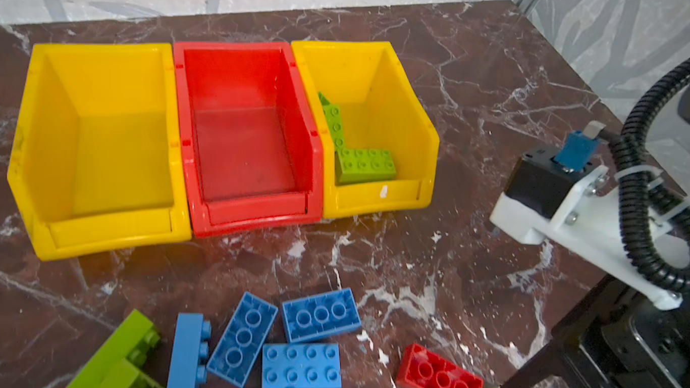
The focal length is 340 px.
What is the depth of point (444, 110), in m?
0.475
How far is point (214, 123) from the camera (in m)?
0.400
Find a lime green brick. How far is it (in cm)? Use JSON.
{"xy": [136, 337], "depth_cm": 25.4}
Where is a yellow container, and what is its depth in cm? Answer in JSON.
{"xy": [96, 179], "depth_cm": 34.2}
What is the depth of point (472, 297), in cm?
34.8
